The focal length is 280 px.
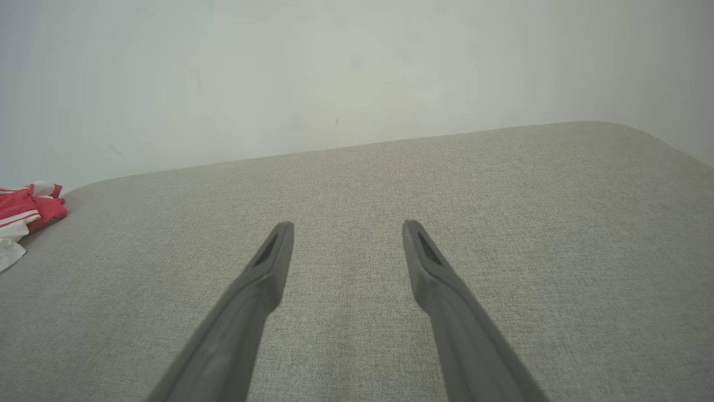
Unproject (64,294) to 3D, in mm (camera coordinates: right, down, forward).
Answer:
(-289, 71, 251)

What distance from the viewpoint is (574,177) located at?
0.27 meters

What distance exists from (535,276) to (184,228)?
1.117 ft

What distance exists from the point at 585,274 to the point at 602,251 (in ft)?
0.10

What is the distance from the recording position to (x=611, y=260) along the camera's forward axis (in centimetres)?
19.1

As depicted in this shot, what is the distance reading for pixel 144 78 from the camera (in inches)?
22.76

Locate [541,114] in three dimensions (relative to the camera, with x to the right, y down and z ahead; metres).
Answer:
(0.369, -0.218, 0.537)

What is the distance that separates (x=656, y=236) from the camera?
0.20m

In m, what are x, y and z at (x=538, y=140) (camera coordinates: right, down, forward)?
(0.236, -0.107, 0.354)

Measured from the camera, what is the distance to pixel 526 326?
0.546 ft

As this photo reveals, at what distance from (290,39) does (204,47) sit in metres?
0.18

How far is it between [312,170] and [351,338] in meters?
0.26

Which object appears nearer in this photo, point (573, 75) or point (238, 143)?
point (573, 75)

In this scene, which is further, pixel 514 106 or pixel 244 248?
pixel 514 106

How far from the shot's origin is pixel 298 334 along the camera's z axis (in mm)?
185

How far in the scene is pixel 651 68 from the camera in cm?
46.6

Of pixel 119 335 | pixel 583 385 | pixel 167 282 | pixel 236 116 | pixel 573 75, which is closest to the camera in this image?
pixel 583 385

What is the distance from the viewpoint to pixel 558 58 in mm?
481

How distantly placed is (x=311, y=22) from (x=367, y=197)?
40.9cm

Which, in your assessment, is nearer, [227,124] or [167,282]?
[167,282]

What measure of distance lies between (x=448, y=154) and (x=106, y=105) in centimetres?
79.5

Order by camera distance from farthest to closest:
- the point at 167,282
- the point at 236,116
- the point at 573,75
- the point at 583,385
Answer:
the point at 236,116 > the point at 573,75 > the point at 167,282 > the point at 583,385

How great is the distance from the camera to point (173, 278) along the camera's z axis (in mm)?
243
